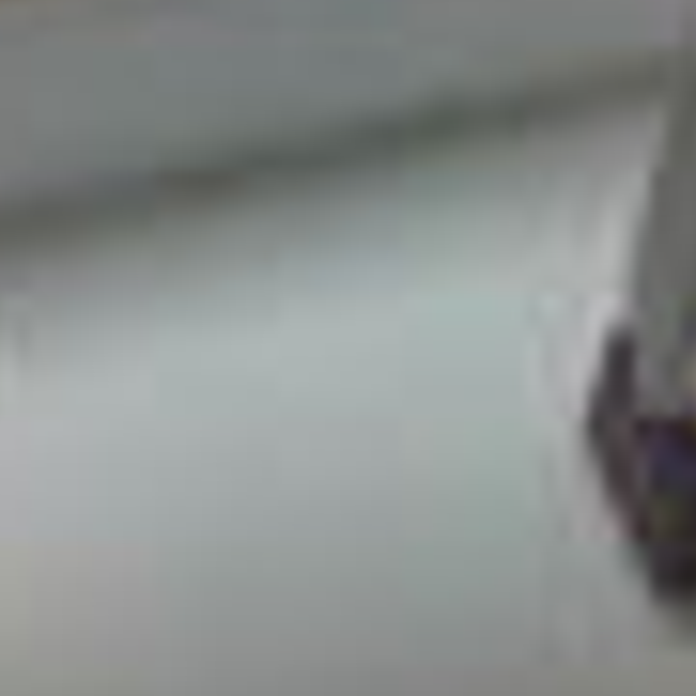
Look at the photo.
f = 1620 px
1. What distance separates the spot at (54, 533) from the camera in inches? Just the number.
10.8
2. Is the spot at (100, 672) less than 20 inches from the camera? (Y/N)
Y
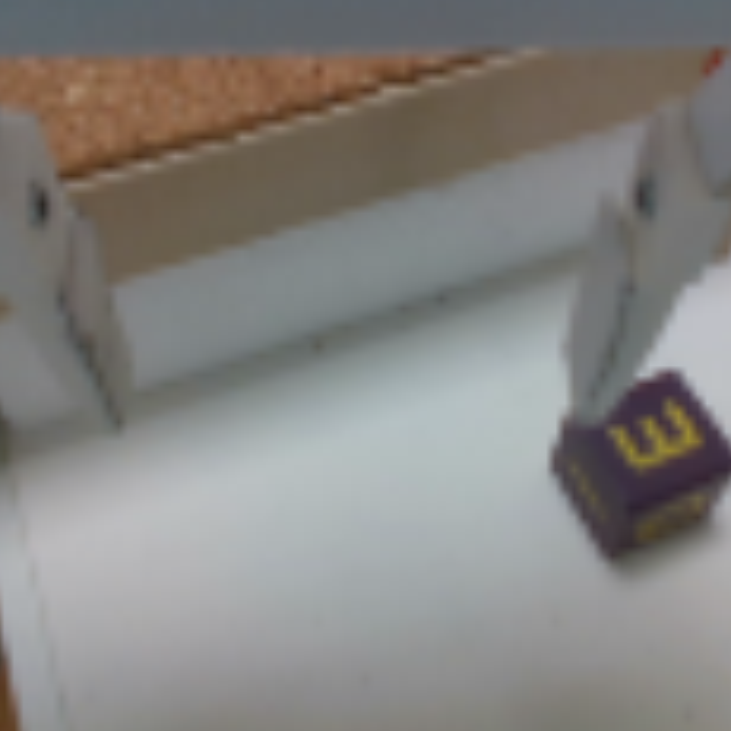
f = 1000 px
3. What distance separates the spot at (574, 517) from the camera in inches? Just the number.
11.7
4. Is the spot at (384, 450) less than 20 inches from the camera? (Y/N)
Y
